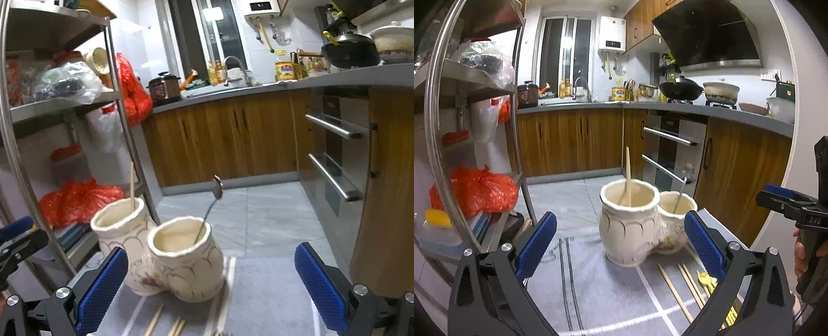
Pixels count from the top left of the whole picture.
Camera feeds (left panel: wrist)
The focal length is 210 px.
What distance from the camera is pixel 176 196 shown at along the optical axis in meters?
1.857

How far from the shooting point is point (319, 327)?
6.28 inches

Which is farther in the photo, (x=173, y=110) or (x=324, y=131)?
(x=173, y=110)

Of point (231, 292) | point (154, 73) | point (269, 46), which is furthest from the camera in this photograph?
point (154, 73)

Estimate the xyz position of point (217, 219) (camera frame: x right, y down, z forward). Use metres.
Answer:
(0.065, 0.343, 1.363)

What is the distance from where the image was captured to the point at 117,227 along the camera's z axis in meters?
0.225

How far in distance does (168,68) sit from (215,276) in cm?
204.0

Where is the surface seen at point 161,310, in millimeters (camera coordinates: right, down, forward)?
(-66, 195, 235)

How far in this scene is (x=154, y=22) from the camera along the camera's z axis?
1724mm

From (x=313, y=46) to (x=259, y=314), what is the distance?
1.988 m

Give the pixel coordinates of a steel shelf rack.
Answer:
[8, 128]

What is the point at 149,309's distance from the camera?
0.786 ft

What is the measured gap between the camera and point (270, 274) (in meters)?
0.261

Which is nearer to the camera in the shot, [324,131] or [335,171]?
[335,171]

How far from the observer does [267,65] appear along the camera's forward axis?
180.6cm

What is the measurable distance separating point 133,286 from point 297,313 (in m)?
0.227

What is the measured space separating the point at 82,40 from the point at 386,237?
54.95 inches

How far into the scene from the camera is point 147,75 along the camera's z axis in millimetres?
1888

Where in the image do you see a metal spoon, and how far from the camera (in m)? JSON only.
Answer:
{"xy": [217, 190], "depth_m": 0.250}
